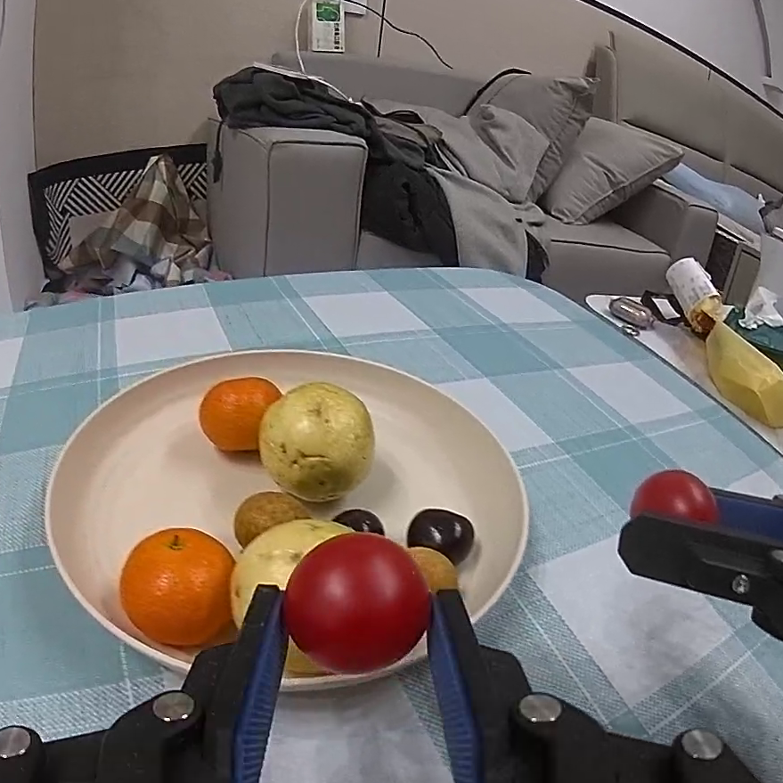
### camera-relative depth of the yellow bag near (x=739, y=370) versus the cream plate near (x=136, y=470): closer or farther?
farther

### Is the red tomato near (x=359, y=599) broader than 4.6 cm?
nope

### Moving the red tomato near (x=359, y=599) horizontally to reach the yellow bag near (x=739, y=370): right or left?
right

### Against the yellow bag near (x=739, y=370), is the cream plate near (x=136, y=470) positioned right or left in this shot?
left

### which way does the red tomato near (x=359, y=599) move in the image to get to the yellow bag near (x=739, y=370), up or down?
up

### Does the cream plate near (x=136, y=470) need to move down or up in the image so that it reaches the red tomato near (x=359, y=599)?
down

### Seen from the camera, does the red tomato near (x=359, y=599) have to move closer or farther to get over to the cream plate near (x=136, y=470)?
farther

